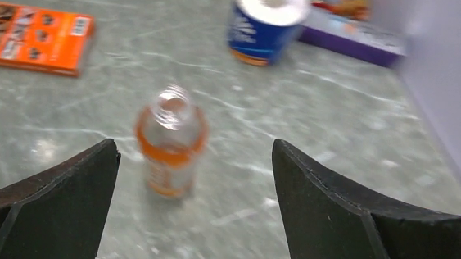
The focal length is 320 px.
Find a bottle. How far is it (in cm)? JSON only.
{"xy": [172, 129], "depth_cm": 25.2}
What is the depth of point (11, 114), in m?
0.450
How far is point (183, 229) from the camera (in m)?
0.409
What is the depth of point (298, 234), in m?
0.108
